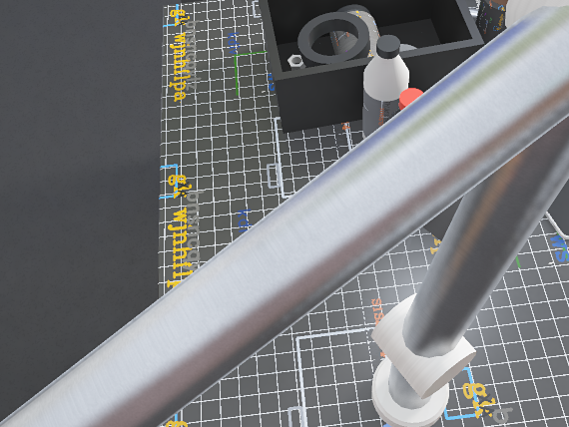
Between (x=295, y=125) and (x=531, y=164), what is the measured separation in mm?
626

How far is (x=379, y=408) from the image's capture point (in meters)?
0.71

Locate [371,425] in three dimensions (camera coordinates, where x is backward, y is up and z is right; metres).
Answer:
(-0.734, -0.251, 0.104)

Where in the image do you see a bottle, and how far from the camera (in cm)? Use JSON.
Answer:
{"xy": [383, 84], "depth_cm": 81.4}

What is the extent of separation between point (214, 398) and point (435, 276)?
39.8 cm

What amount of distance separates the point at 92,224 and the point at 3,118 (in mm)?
537

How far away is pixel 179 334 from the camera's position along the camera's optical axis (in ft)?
0.98

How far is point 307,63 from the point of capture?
0.92 m

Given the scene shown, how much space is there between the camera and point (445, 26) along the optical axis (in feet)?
3.22

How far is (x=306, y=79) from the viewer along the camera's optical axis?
0.87m

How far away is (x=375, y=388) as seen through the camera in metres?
0.72

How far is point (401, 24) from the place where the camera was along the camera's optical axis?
1.06 m

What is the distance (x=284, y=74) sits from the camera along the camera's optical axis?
86.7 cm

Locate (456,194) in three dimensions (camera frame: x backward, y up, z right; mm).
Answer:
(-294, 9, 82)
